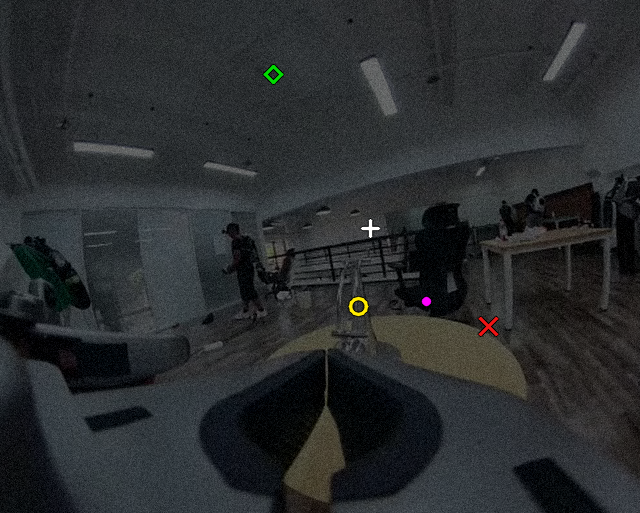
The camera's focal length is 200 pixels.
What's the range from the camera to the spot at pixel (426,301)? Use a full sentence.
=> As far as I can tell, the spot at pixel (426,301) is 4.6 ft from the camera.
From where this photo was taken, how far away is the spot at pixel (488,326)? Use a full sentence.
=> From the viewpoint of this photo, the spot at pixel (488,326) is 4.8 ft away.
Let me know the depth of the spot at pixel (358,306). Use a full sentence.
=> From the lens, the spot at pixel (358,306) is about 1.3 ft away.
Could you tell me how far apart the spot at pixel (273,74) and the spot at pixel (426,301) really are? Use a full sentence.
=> The distance separating the spot at pixel (273,74) and the spot at pixel (426,301) is roughly 11.7 ft.
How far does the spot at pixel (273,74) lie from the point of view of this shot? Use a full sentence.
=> The distance from the camera to the spot at pixel (273,74) comes out to 7.6 ft.
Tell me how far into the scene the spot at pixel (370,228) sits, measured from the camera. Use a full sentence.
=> The depth at the spot at pixel (370,228) is 18.7 ft.
